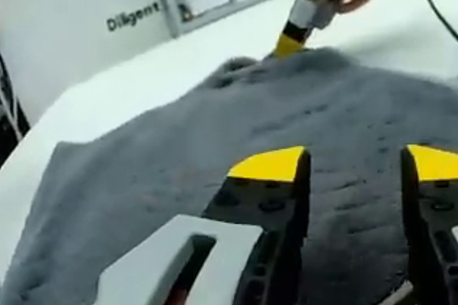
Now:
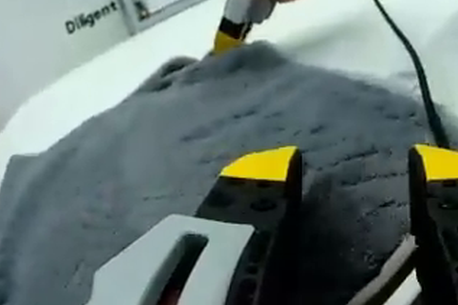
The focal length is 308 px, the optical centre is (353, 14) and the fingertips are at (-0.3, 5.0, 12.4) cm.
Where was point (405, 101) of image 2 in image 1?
out of view
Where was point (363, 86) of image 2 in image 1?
[428, 85]
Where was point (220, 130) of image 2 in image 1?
[291, 124]
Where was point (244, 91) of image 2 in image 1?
[311, 90]
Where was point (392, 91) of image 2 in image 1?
[455, 91]
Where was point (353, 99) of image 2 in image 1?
[418, 97]
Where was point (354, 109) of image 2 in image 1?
[421, 106]
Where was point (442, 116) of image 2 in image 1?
out of view
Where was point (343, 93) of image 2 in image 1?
[409, 92]
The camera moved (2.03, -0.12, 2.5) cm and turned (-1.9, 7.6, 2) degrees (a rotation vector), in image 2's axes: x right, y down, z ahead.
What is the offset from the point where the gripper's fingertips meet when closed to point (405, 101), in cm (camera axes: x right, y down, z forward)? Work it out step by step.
Match in image 1: out of view, so can't triangulate
Depth by eye ≈ 16.6 cm
Right of the camera ≈ 2.9 cm
Down from the camera ≈ 4.9 cm
Offset = (right, down, depth) − fingertips = (2.9, 4.9, 16.6) − (-0.3, 5.0, 12.4) = (3.2, -0.1, 4.2) cm
Would closing now pinch that exact spot? no
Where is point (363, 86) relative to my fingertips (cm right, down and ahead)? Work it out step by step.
Match in image 1: (428, 85)
Lens distortion: too large to triangulate
Depth by eye ≈ 19.0 cm
Right of the camera = (x − centre x) × depth ÷ focal length = (363 − 353) × 19.0 ÷ 308 = 0.6 cm
Down from the camera = (y − centre y) × depth ÷ focal length = (86 − 14) × 19.0 ÷ 308 = 4.4 cm
Offset = (right, down, depth) − fingertips = (0.6, 4.4, 19.0) − (-0.3, 5.0, 12.4) = (0.9, -0.6, 6.6) cm
Would closing now pinch that exact spot? no
